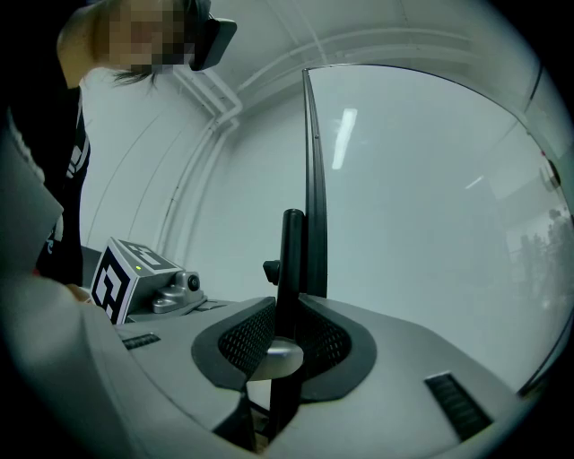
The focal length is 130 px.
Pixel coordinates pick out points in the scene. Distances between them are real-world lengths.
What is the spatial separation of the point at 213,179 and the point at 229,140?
647 mm

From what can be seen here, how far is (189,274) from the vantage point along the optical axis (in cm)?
13.1

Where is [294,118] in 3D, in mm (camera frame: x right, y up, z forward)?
(65, 1139, 1175)

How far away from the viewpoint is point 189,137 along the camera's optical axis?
0.989 m

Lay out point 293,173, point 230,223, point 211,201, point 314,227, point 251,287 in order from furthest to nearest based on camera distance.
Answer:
point 211,201
point 230,223
point 293,173
point 251,287
point 314,227

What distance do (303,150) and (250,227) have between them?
2.366 ft

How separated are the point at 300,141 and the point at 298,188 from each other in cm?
48.5

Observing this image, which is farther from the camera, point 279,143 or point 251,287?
point 279,143

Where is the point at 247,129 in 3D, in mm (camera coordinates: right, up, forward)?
(-545, 1345, 1555)

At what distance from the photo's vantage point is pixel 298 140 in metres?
1.033

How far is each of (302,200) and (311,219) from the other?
28.96 inches

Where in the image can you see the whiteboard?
(422, 207)

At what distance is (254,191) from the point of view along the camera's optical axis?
1.075 meters

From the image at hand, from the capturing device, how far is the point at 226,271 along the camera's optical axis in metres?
0.957

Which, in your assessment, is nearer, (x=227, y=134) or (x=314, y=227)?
(x=314, y=227)

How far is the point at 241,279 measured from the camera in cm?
87.4

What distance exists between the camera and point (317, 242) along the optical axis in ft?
0.383

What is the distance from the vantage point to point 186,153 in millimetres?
976
